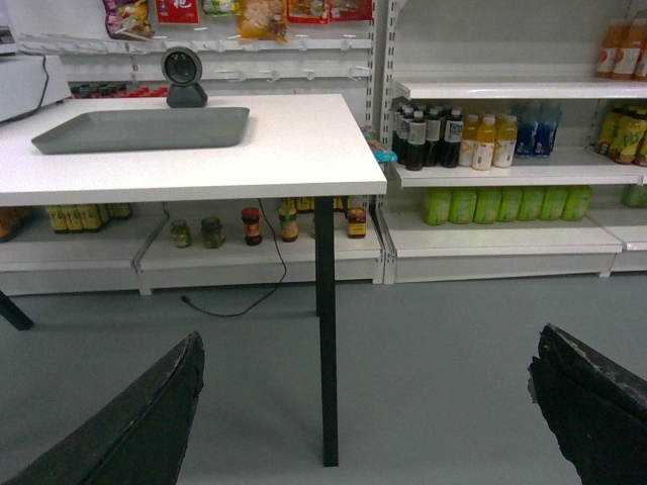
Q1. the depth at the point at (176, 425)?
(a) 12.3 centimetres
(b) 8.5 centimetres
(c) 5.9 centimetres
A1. (b) 8.5 centimetres

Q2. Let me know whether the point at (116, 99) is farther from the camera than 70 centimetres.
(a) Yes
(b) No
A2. (a) Yes

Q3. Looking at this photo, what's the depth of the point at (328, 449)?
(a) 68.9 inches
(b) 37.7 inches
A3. (b) 37.7 inches

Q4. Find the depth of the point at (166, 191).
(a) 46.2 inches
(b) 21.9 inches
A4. (b) 21.9 inches

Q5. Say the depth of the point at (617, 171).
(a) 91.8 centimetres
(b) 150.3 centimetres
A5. (b) 150.3 centimetres

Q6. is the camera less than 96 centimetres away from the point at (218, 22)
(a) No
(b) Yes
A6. (a) No

